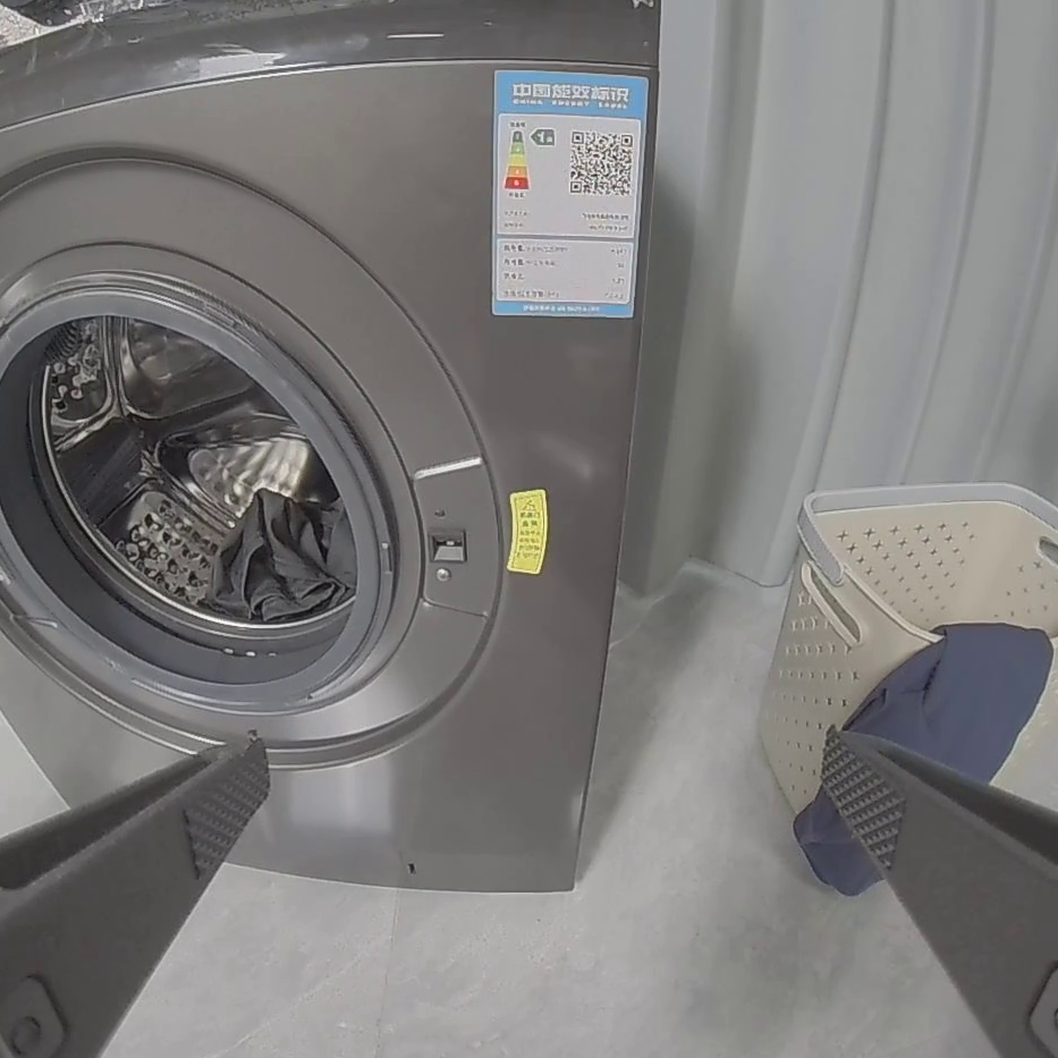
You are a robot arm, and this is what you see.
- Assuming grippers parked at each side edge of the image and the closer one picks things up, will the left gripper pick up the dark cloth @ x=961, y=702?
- No.
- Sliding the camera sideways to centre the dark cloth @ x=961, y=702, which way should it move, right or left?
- Right.
